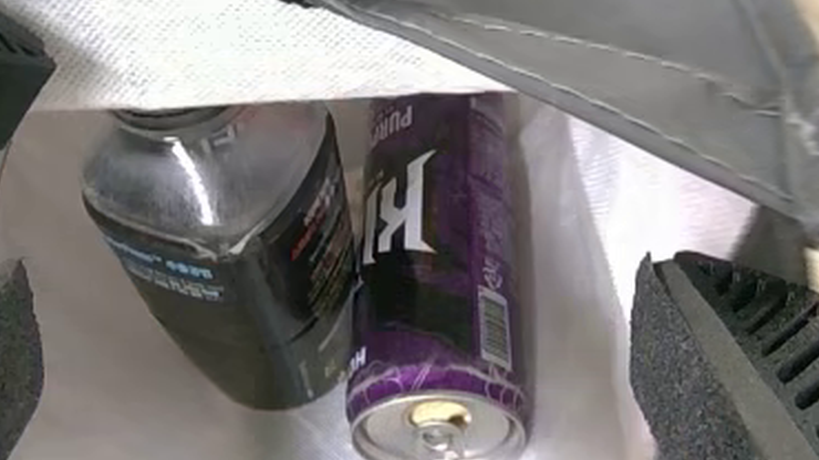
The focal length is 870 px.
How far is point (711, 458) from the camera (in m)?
0.09
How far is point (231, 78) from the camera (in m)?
0.17
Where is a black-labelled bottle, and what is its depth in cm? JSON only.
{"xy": [231, 251], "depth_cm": 24.1}
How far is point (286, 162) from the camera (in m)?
0.25
